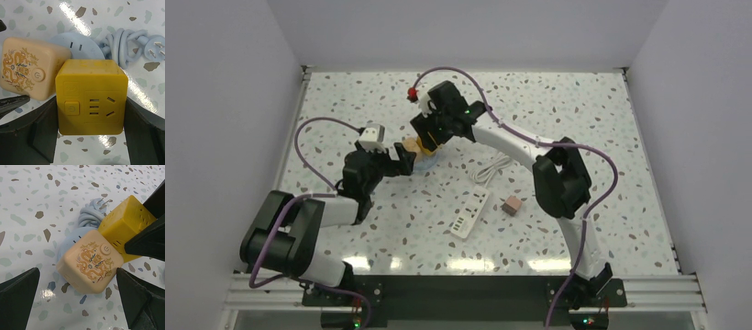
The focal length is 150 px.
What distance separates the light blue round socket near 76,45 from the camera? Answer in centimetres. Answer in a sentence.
I'd say 19.4 cm.
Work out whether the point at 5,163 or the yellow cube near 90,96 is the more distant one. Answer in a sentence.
The yellow cube near 90,96 is further away.
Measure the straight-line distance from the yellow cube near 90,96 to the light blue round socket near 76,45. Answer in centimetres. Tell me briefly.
Approximately 9.4 cm.
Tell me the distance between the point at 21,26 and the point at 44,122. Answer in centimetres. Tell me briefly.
About 19.0 cm.
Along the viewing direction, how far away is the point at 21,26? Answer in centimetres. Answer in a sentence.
That's 23.5 cm.
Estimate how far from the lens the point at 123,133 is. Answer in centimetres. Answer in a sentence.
I'd estimate 24.1 cm.
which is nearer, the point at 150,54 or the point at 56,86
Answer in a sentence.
The point at 56,86 is closer.
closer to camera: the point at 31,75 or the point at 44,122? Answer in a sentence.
The point at 44,122 is nearer the lens.
